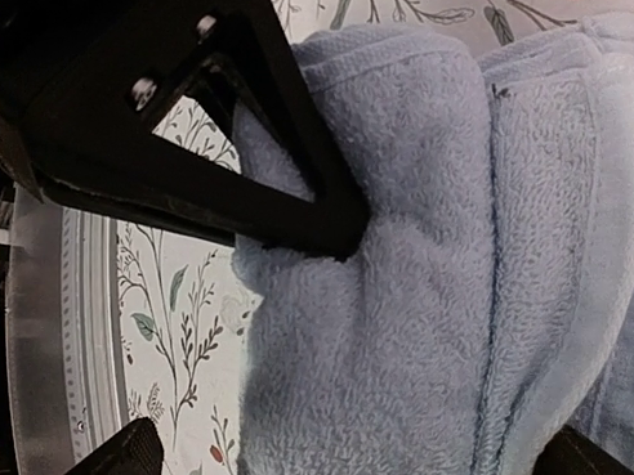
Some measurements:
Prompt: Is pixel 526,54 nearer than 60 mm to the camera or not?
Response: no

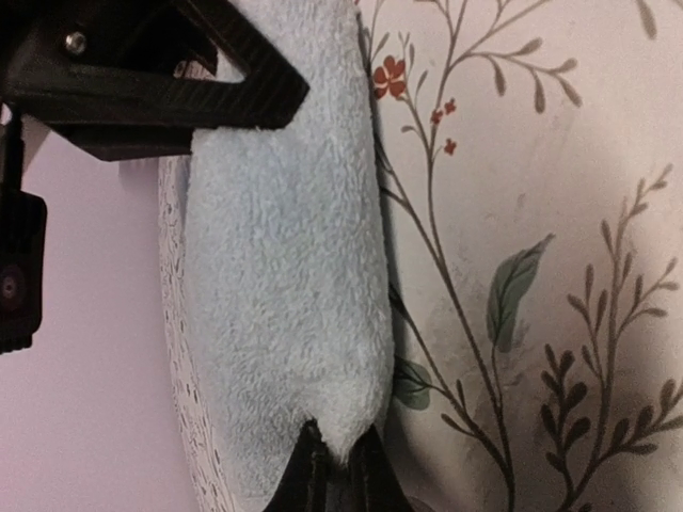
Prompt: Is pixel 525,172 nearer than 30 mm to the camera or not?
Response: no

